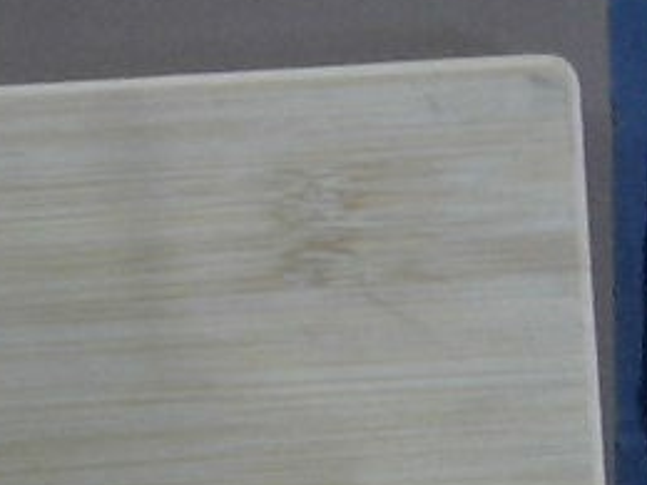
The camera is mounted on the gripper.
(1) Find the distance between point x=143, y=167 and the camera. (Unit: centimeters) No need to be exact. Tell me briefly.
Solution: Seen from the camera, point x=143, y=167 lies at a depth of 18 centimeters.
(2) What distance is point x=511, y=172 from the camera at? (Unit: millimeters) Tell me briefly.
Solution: Along the camera's viewing axis, point x=511, y=172 is 185 millimeters out.
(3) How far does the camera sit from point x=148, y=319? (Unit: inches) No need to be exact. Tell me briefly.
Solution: The range from the camera to point x=148, y=319 is 7 inches.
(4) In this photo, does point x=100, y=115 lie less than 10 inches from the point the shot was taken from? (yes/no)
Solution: yes
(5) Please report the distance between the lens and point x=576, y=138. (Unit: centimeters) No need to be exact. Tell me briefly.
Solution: Point x=576, y=138 lies at roughly 19 centimeters from the camera.
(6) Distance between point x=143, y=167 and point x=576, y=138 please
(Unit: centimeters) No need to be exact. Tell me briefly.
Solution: The Euclidean distance from point x=143, y=167 to point x=576, y=138 measures 7 centimeters.
